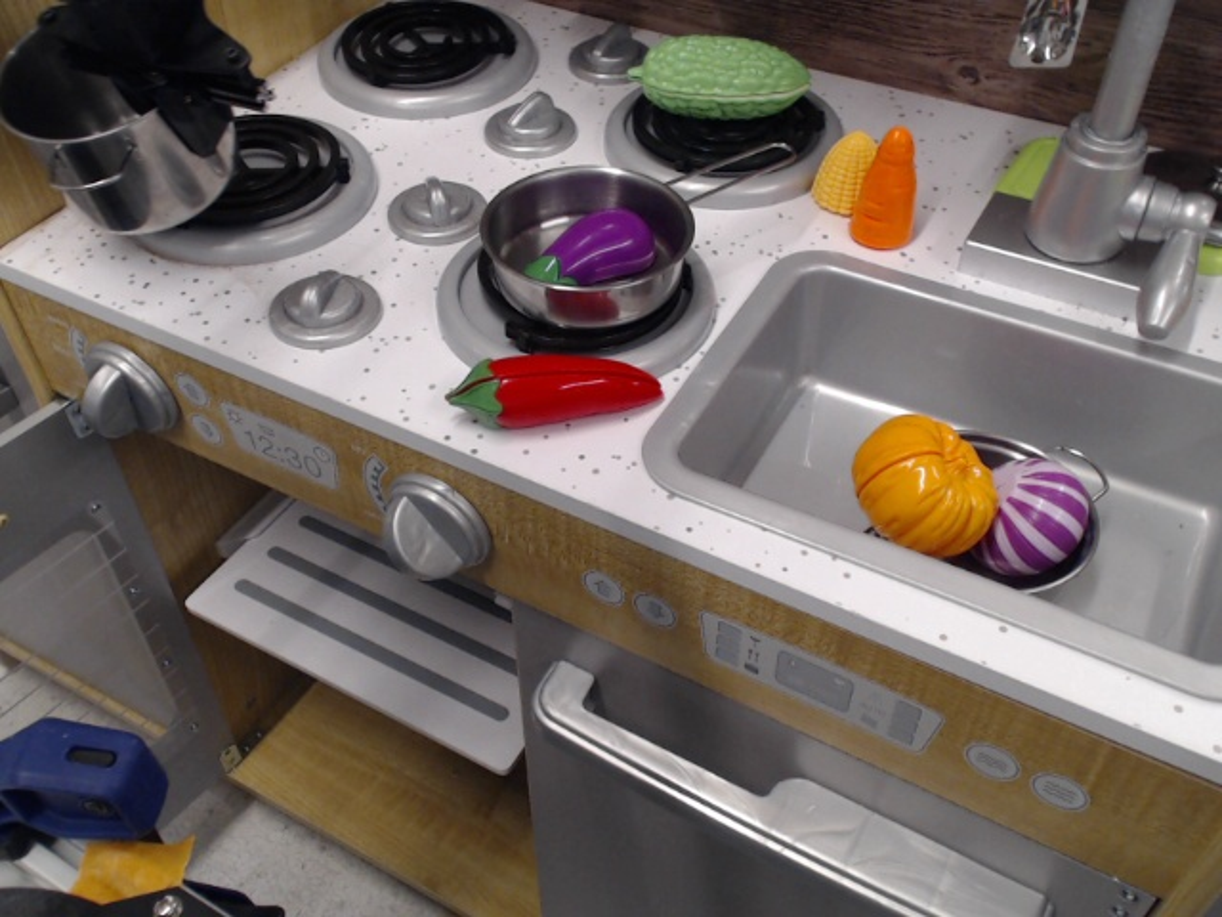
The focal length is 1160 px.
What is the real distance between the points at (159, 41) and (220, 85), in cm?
2.9
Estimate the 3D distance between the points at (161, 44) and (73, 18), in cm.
5.0
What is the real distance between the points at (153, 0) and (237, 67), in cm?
4.1
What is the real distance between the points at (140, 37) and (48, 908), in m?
0.346
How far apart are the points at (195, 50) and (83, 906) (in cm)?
35.1
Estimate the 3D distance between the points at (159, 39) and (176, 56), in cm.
0.9
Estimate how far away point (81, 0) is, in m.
0.441
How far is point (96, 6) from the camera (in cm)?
45.5
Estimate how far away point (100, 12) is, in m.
0.458
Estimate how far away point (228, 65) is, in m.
0.474
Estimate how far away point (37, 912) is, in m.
0.260
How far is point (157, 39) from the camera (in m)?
0.476
